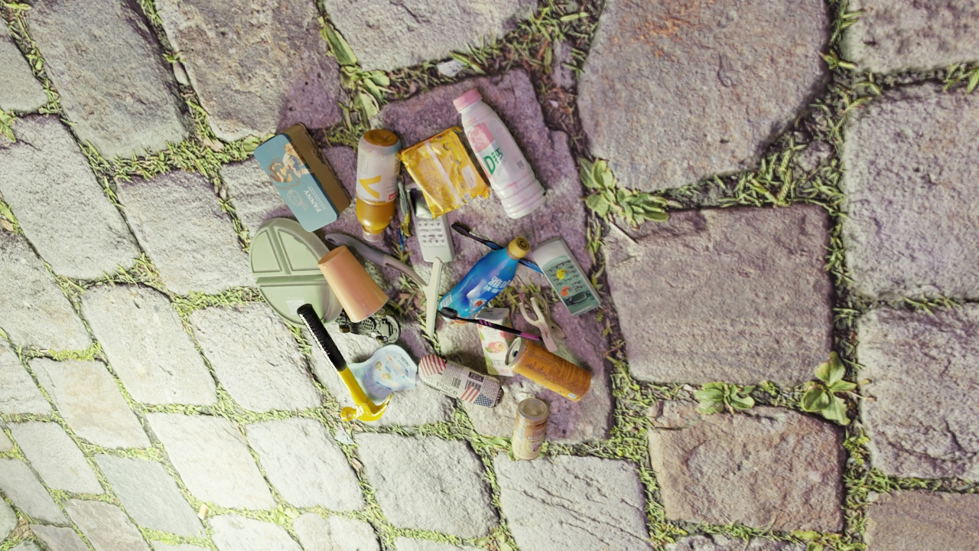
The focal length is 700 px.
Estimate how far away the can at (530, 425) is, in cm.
131.8
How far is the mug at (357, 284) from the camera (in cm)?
124.8
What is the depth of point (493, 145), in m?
1.007
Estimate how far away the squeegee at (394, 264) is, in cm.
124.9
